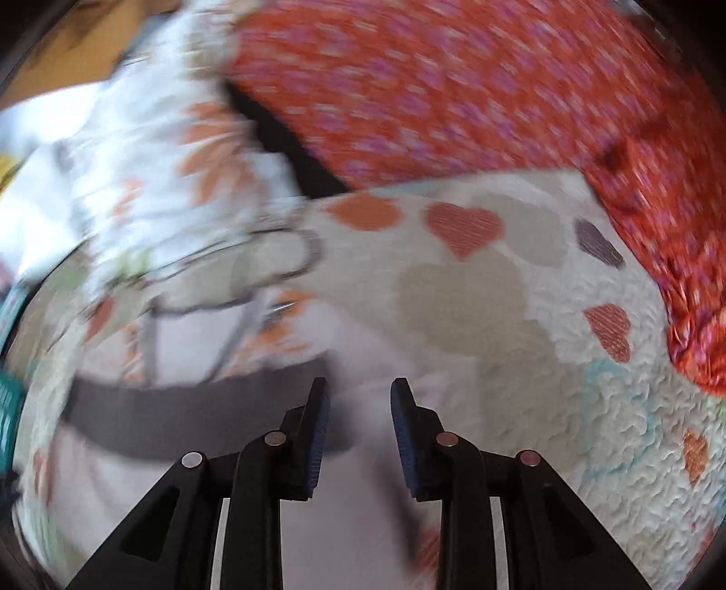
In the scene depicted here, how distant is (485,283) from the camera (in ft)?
0.74

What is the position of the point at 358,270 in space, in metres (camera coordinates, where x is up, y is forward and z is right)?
(0.040, 0.259, 0.000)

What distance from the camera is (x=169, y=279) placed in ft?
1.06

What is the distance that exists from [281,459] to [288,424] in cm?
1.8

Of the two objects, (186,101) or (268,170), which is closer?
(186,101)

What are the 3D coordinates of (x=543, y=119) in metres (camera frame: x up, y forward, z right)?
(0.286, 0.268, 0.272)

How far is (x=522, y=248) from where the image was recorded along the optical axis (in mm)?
240

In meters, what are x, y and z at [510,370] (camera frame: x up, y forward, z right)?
(-0.041, 0.182, 0.112)

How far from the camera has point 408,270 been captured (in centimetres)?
24.8

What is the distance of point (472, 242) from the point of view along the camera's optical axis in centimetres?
25.4

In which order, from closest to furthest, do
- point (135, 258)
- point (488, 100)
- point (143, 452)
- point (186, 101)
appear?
point (143, 452)
point (186, 101)
point (488, 100)
point (135, 258)

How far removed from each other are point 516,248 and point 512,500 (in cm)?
24.7

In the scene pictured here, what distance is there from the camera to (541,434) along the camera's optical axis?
15.1cm

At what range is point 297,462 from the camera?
0.07 m

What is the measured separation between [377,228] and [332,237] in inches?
1.94

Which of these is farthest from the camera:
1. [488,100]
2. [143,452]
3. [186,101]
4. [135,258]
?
[135,258]

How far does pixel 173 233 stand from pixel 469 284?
1.201 ft

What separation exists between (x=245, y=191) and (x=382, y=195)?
0.585 ft

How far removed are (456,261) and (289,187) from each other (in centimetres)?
25.5

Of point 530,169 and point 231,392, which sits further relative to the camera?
point 530,169

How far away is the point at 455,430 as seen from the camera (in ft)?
0.55

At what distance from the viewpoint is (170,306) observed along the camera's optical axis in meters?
0.29

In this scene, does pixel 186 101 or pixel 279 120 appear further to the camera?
pixel 279 120
